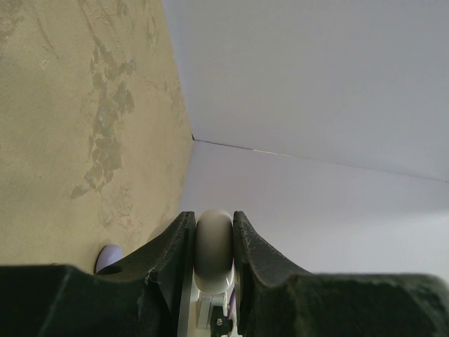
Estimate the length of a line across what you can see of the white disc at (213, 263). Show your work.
Actual span ≈ 4.0 cm
Opposite edges: (213, 210), (213, 293)
Apparent span = 293 − 210 = 83 px
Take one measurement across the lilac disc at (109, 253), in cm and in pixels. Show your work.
Actual span ≈ 3.7 cm
Opposite edges: (97, 261), (120, 248)
Apparent span = √((120 − 97)² + (261 − 248)²) = 26 px
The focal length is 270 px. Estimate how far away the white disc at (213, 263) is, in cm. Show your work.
Depth = focal length × actual span ÷ apparent span = 270 × 4.0 ÷ 83 = 13.0 cm
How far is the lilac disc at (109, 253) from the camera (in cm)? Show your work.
Depth = focal length × actual span ÷ apparent span = 270 × 3.7 ÷ 26 = 38.4 cm
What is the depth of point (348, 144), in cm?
83.1
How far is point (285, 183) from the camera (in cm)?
93.7
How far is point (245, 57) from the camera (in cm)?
56.8
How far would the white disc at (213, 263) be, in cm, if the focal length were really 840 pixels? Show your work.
Depth = focal length × actual span ÷ apparent span = 840 × 4.0 ÷ 83 = 40.5 cm
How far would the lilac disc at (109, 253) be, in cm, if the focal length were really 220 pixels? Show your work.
Depth = focal length × actual span ÷ apparent span = 220 × 3.7 ÷ 26 = 31.3 cm
